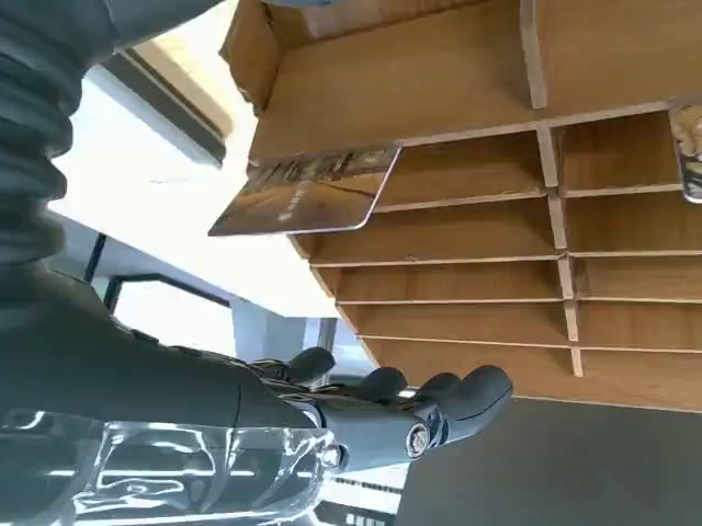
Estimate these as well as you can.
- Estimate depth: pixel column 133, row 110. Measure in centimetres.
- The camera depth at pixel column 133, row 110 is 24.8 centimetres.
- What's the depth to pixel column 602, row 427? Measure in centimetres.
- Seen from the camera, pixel column 602, row 427 lies at a depth of 28.1 centimetres.
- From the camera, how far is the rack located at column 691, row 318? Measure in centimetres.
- In this image, the depth of the rack located at column 691, row 318 is roughly 16.7 centimetres.
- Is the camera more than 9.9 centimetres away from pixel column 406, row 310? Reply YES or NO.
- YES.
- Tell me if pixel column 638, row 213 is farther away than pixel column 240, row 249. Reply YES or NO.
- NO.
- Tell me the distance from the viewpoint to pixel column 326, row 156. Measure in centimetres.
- From where the picture was taken, pixel column 326, row 156 is about 15.5 centimetres away.
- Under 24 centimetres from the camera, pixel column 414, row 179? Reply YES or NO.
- YES.
